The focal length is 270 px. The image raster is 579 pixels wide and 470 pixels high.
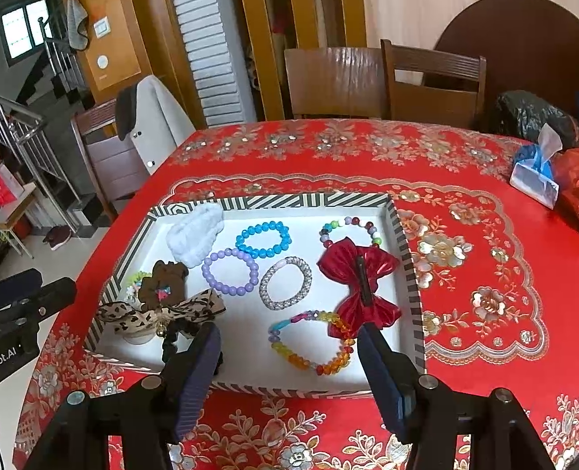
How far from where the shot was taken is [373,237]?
310 millimetres

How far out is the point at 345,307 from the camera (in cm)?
24.4

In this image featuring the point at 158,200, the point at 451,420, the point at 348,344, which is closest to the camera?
the point at 451,420

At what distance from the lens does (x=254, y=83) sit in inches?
44.31

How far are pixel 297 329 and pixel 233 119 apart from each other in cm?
107.6

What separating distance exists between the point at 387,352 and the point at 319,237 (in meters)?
0.246

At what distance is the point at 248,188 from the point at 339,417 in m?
0.342

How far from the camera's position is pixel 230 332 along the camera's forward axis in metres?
0.250

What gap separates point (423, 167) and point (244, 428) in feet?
1.479

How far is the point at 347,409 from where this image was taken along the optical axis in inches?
7.41

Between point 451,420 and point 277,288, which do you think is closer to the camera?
point 451,420

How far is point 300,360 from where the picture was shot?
0.734ft

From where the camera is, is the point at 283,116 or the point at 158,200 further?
the point at 283,116

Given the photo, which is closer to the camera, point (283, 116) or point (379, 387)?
point (379, 387)

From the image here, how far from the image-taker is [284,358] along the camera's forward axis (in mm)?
227

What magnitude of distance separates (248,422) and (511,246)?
376mm

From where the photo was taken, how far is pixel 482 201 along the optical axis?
1.139 ft

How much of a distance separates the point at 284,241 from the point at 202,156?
32.7 centimetres

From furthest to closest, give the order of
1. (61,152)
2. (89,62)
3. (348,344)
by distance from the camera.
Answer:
(61,152)
(89,62)
(348,344)

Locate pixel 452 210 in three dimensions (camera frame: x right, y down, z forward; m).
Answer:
(0.230, -0.039, 0.338)

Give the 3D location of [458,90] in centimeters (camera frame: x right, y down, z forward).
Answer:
(64.8, -57.4, 80.4)

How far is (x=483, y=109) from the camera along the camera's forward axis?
2.413 ft

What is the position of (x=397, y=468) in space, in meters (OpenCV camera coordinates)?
(0.087, 0.180, 0.144)
